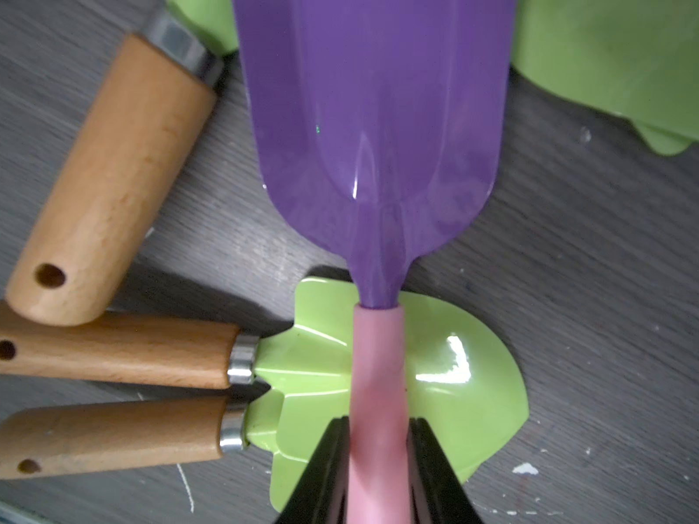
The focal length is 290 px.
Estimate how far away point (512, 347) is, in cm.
11.3
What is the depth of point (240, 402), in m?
0.122
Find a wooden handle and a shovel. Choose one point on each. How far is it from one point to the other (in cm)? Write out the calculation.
Wooden handle: pixel (153, 104), depth ≈ 7.5 cm
Shovel: pixel (377, 82), depth ≈ 7.9 cm
Gap in the image plane ≈ 5.8 cm
Depth gap = 7.9 - 7.5 = 0.4 cm
Total distance = sqrt(gap in the image plane^2 + depth gap^2) = sqrt(5.8^2 + 0.4^2) = 5.8 cm
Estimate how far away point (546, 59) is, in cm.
7.7
